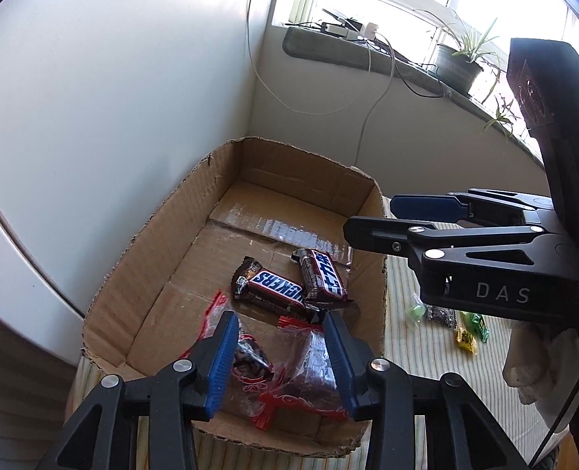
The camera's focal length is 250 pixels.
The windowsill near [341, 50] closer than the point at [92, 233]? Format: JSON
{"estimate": false}
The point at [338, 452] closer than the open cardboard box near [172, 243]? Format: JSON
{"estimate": true}
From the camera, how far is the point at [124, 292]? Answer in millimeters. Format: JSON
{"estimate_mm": 140}
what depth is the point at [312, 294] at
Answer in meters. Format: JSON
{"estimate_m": 0.182}
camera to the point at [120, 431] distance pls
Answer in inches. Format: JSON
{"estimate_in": 1.6}
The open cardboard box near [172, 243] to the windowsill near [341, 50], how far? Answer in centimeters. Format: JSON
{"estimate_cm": 56.4}
